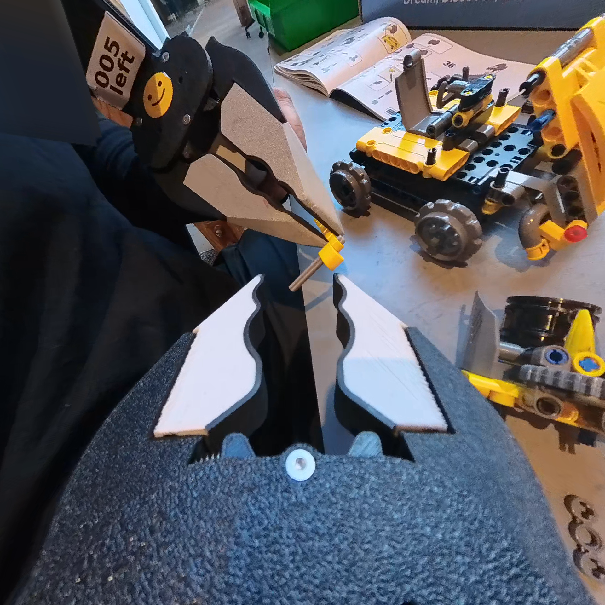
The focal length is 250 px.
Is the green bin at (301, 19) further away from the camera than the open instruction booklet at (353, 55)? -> yep
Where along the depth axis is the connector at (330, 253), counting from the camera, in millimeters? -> Estimated at 126 mm.
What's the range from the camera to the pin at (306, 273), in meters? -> Roughly 0.136 m from the viewpoint.
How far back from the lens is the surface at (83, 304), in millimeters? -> About 140 mm from the camera.
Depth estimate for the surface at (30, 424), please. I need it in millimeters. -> Looks like 108 mm.
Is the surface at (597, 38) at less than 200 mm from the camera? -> yep
